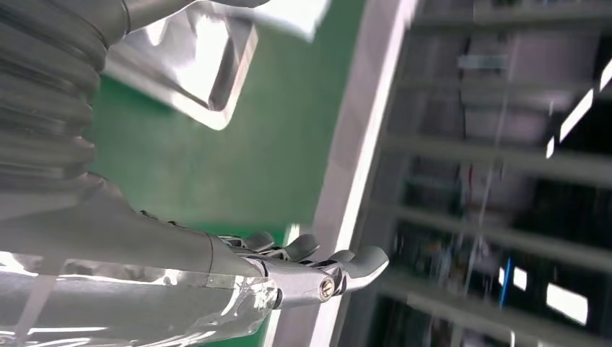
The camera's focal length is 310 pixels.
the scale tray located at (x=195, y=65) vs the spot at (x=449, y=259) nearer = scale tray located at (x=195, y=65)
the spot at (x=519, y=285) vs the spot at (x=189, y=48) nearer = spot at (x=189, y=48)
the spot at (x=538, y=70) depth (m) = 2.3
measured distance the spot at (x=449, y=259) to the scale tray located at (x=195, y=65) (m) = 2.5
the spot at (x=502, y=28) depth (from camera) (m) = 2.4
Euclidean distance the spot at (x=538, y=70) to the spot at (x=520, y=16) (m) = 0.4
distance camera to the spot at (x=361, y=184) (m) = 2.5
